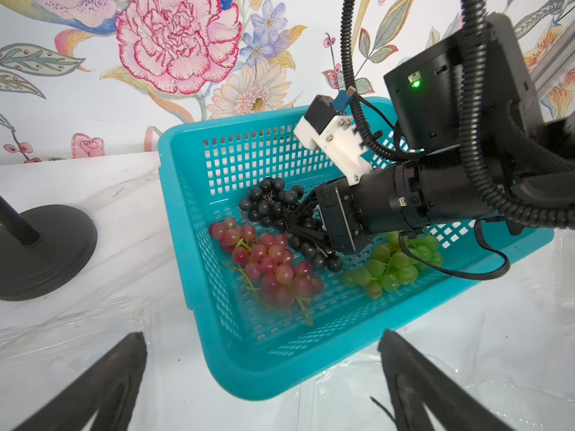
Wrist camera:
What's the depth of point <79, 212> in this frame?
A. 6.8 inches B. 10.8 inches C. 4.3 inches
B
How far is point <527, 106> from point <79, 212>?
A. 16.2 inches B. 7.2 inches C. 10.8 inches
A
Distance from camera to point <352, 236>: does it exceed 7 inches?
A. No B. Yes
B
Point <524, 294> and point <476, 370>: which one is nearer to the camera?
A. point <524, 294> B. point <476, 370>
B
what depth is point <527, 106> at
A. 2.7 inches B. 5.6 inches
B
Tell me whether point <497, 92> is closer to the camera than point <113, 394>.
A. No B. Yes
A
Estimate, in the real 3D scene, the distance from point <524, 294> to point <497, 92>.
A. 12.4 inches B. 26.1 inches
A
